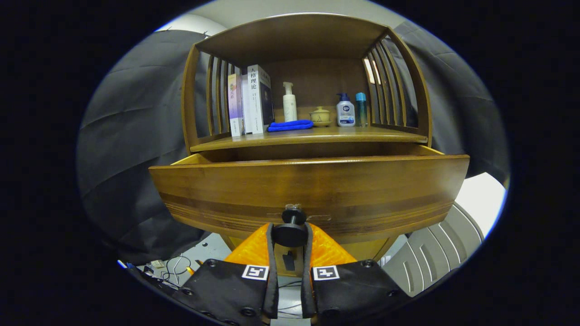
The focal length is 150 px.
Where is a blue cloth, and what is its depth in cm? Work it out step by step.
Location: (297, 125)
Edge pixels: (268, 127), (313, 123)
Size in pixels = sqrt((313 - 268)^2 + (127 - 123)^2) = 45 px
Real size: about 13.3 cm
Distance = focal length * real size / size in pixels = 150 * 13.3 / 45 = 44.3 cm
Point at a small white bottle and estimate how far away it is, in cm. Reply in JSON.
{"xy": [288, 98], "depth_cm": 44.1}
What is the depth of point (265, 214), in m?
0.164
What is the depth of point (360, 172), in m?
0.132
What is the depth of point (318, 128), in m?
0.415
